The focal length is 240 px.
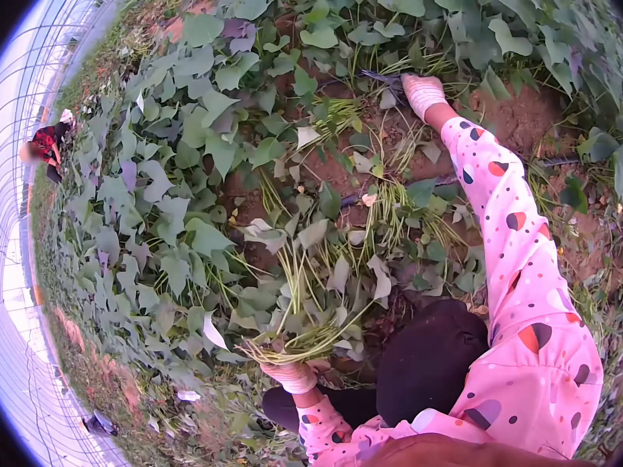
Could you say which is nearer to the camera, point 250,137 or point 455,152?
point 455,152

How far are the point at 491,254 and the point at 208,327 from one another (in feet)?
1.856

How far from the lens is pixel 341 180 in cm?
60.0

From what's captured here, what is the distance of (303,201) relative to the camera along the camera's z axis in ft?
1.828

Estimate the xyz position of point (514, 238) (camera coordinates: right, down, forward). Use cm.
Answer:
(22.6, 0.6, 19.7)

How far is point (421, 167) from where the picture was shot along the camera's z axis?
53.7 cm

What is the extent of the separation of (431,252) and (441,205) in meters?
0.117

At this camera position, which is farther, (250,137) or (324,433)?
(250,137)

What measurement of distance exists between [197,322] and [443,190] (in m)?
0.692

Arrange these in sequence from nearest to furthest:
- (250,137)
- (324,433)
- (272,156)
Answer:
(324,433), (272,156), (250,137)

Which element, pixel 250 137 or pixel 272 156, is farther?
pixel 250 137

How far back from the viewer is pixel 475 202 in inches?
12.57

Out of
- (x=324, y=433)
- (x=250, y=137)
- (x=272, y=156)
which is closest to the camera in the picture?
(x=324, y=433)

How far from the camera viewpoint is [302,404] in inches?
13.72

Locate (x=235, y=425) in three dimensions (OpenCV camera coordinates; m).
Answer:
(-0.218, 0.523, 0.472)

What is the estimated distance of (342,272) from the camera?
482mm

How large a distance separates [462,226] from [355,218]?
0.889 feet

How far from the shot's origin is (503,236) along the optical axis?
0.215m

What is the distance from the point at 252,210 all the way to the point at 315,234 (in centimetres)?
37.1

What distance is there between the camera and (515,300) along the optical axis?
15.7 cm

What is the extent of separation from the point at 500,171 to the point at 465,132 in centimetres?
10.5

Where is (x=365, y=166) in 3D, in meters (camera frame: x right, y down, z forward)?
(0.127, -0.159, 0.545)

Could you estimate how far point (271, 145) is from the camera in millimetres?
481
